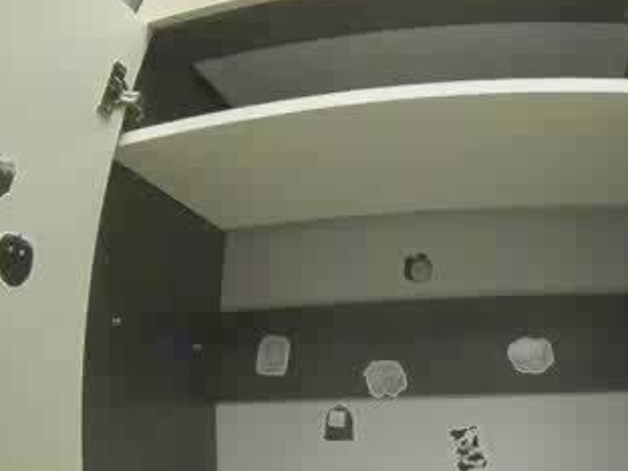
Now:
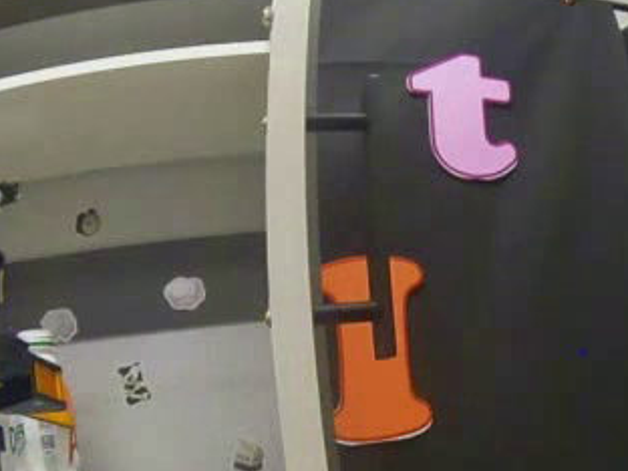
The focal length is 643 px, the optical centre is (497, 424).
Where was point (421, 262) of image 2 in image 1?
out of view
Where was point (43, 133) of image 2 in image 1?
[368, 162]
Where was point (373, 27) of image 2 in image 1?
out of view
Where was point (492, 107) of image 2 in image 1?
out of view
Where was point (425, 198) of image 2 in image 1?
out of view
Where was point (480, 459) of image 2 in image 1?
out of view
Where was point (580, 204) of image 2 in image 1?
out of view
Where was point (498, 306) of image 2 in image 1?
out of view
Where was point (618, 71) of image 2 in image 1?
out of view
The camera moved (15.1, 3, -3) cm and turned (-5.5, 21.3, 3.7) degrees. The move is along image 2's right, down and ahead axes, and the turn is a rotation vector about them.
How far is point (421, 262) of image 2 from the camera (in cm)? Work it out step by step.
Same point in image 1: out of view, so can't triangulate
Depth ≈ 97.3 cm
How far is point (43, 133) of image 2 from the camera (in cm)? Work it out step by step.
Same point in image 1: (368, 162)
Lens distortion: too large to triangulate
Depth ≈ 47.8 cm
